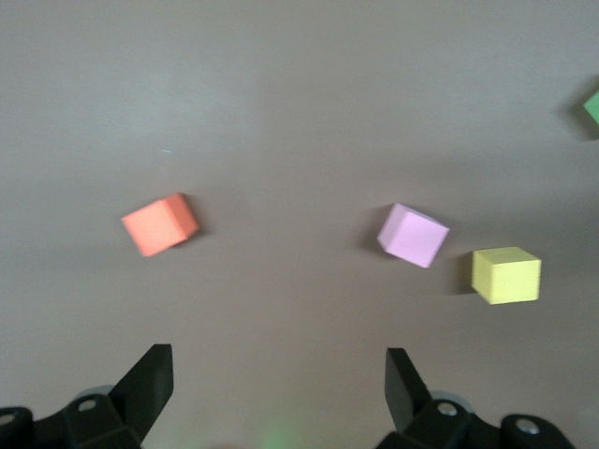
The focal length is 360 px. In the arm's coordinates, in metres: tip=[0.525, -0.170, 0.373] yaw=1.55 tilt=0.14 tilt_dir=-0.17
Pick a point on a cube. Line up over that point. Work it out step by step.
Cube: pixel (410, 236)
Going straight down, the gripper lands at: (300, 212)
Error right in the picture ≈ 0.144 m
Error up in the picture ≈ -0.021 m
Picture right, in the arm's axes = (cos(yaw), sin(yaw)) = (cos(1.55), sin(1.55)) = (0.021, 1.000)
Picture up, in the arm's axes = (-sin(yaw), cos(yaw)) = (-1.000, 0.021)
Move = error right · picture right + error up · picture up = 0.144 · (0.021, 1.000) + (-0.021) · (-1.000, 0.021) = (0.024, 0.144) m
Target = tip + move = (0.525, -0.170) + (0.024, 0.144) = (0.549, -0.026) m
Length of the move = √(0.024² + 0.144²) = 0.146 m
Lined up to begin with (within 0.02 m)? 0.146 ≥ 0.02, so no
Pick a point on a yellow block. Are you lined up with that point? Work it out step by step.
Yellow block: pixel (506, 273)
Going straight down, the gripper lands at: (300, 212)
Error right in the picture ≈ 0.280 m
Error up in the picture ≈ -0.075 m
Picture right, in the arm's axes = (cos(yaw), sin(yaw)) = (cos(1.55), sin(1.55)) = (0.021, 1.000)
Picture up, in the arm's axes = (-sin(yaw), cos(yaw)) = (-1.000, 0.021)
Move = error right · picture right + error up · picture up = 0.280 · (0.021, 1.000) + (-0.075) · (-1.000, 0.021) = (0.081, 0.278) m
Target = tip + move = (0.525, -0.170) + (0.081, 0.278) = (0.606, 0.108) m
Length of the move = √(0.081² + 0.278²) = 0.290 m
Lined up (within 0.02 m)? 0.290 ≥ 0.02, so no
